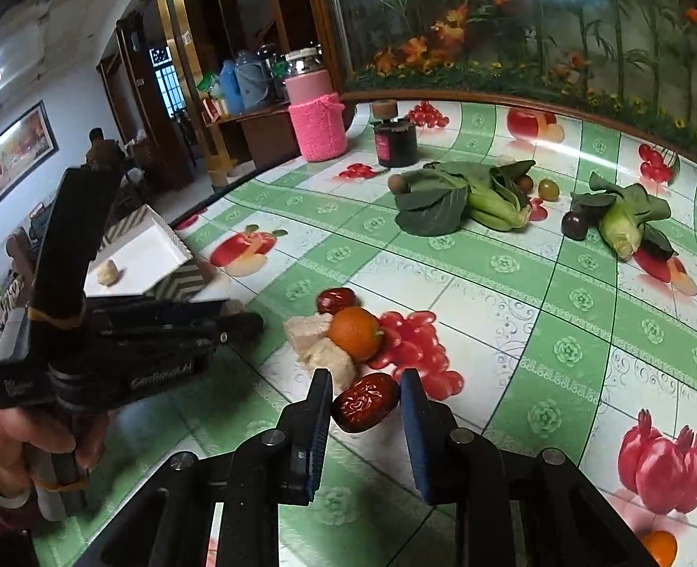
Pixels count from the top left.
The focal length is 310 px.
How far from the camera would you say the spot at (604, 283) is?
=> It's 18.2 cm away.
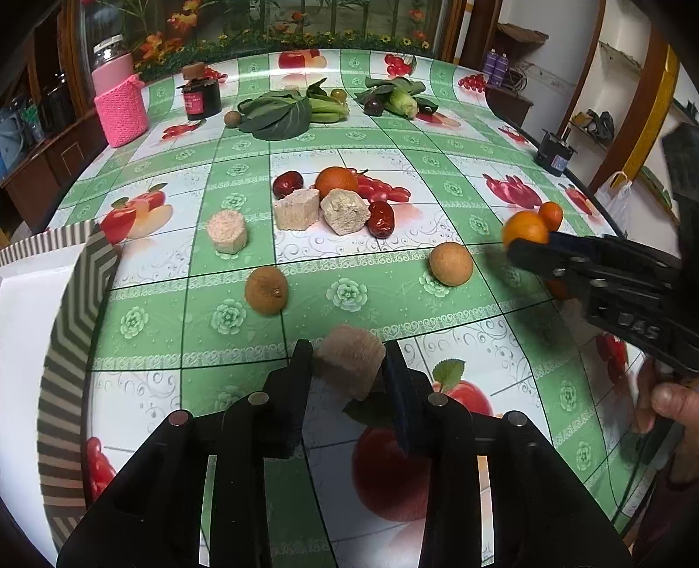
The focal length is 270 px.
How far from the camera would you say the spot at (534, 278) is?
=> It's 18.0 cm away.
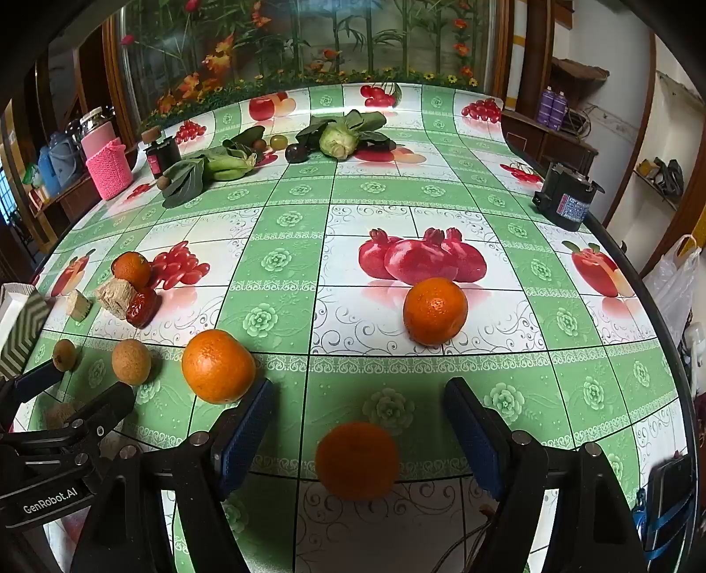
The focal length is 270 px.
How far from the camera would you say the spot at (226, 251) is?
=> It's 18.5 cm away.
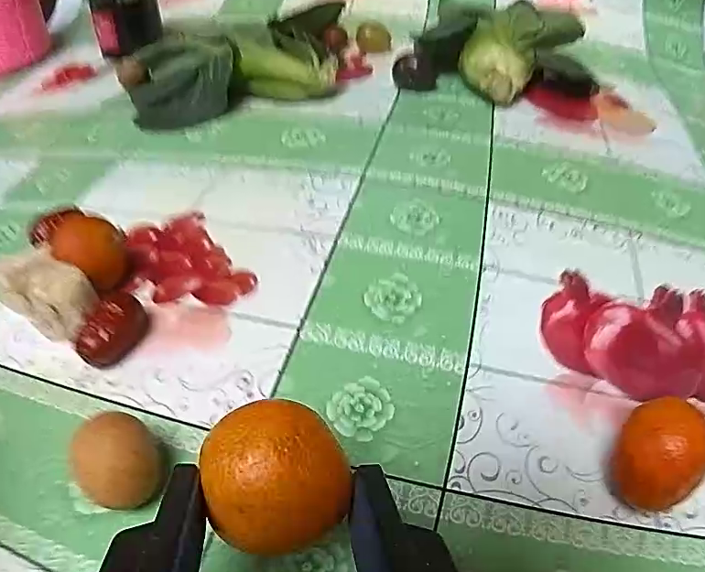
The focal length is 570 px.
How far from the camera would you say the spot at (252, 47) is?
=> It's 33.3 cm away.
